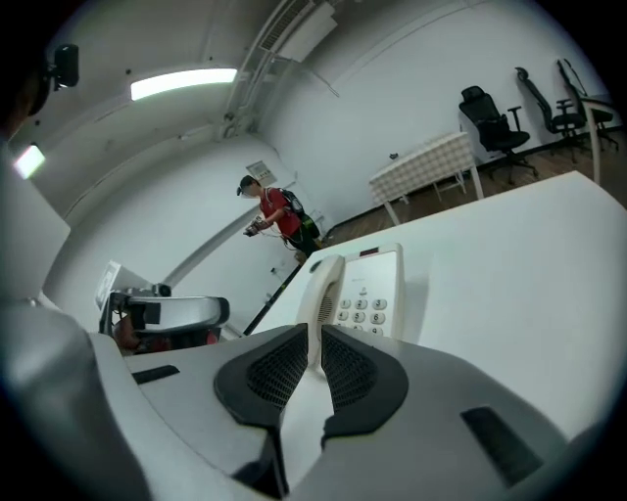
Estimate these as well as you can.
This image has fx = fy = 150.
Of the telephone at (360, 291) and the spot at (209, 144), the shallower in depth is the telephone at (360, 291).
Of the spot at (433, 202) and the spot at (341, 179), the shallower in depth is the spot at (433, 202).
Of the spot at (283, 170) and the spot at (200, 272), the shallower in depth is the spot at (200, 272).
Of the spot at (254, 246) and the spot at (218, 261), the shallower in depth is the spot at (218, 261).
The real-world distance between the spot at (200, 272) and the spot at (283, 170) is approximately 239 cm.
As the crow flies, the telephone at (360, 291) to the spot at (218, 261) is 220 cm.
